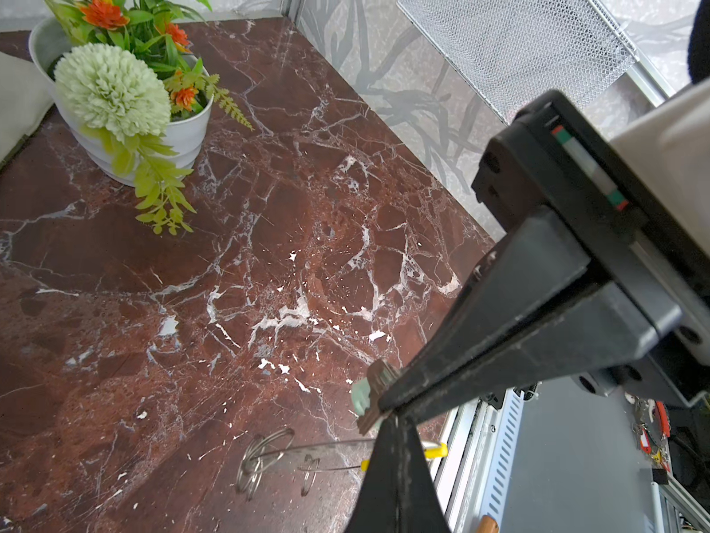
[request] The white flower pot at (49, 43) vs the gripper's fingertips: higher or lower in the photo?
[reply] In the photo, the white flower pot at (49, 43) appears higher than the gripper's fingertips.
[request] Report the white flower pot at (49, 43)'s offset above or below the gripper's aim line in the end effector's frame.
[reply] Move 5.3 inches up.
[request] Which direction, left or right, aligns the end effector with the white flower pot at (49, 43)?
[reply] Going by the photo, left.
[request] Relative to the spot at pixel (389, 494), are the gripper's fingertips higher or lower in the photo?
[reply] The gripper's fingertips are higher in the photo.
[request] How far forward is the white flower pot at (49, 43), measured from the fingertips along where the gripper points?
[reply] Something like 10.3 inches.
